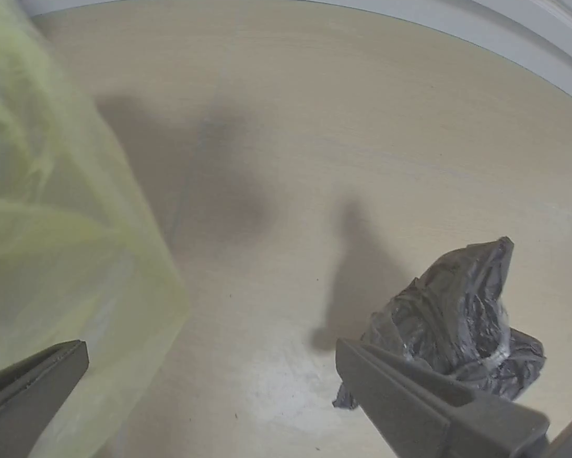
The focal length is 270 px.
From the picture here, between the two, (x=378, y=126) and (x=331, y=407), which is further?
(x=378, y=126)

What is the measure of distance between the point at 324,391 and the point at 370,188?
21.9cm

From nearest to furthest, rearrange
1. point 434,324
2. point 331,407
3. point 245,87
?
point 434,324 < point 331,407 < point 245,87

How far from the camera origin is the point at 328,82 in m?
0.332

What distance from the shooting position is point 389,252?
0.298 metres

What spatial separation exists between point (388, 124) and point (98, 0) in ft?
1.844

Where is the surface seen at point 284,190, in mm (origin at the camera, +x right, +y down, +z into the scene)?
(-1, -42, 300)

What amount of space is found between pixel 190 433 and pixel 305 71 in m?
0.453

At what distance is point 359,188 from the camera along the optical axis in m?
0.308

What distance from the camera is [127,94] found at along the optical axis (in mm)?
304

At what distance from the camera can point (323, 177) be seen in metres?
0.306

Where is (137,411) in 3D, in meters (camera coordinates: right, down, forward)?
(-0.149, 0.208, 0.237)

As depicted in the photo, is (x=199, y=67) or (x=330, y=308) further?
(x=199, y=67)

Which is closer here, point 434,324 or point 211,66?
point 434,324

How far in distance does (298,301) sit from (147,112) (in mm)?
297

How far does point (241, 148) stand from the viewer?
30.5cm

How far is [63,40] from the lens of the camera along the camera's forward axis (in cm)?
31.5

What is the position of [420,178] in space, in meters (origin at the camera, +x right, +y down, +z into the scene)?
(0.161, -0.057, 0.318)

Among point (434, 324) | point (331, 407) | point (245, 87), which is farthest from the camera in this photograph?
point (245, 87)

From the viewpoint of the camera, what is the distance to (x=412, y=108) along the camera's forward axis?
33.6 cm

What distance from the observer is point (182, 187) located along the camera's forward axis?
290 millimetres

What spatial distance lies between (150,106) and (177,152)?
8.5 cm
